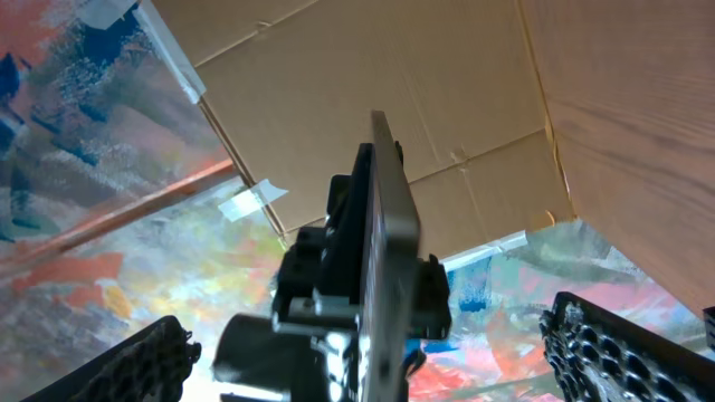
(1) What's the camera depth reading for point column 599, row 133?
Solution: Relative to the camera, point column 599, row 133 sits at a depth of 51.8 cm.
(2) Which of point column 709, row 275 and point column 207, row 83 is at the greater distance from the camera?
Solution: Between point column 709, row 275 and point column 207, row 83, the object deeper in the scene is point column 207, row 83.
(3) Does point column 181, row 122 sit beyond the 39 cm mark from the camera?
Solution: yep
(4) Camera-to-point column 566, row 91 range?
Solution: Point column 566, row 91 sits 56.5 cm from the camera.
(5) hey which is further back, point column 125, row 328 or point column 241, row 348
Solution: Between point column 125, row 328 and point column 241, row 348, the greater distance from the camera belongs to point column 125, row 328.
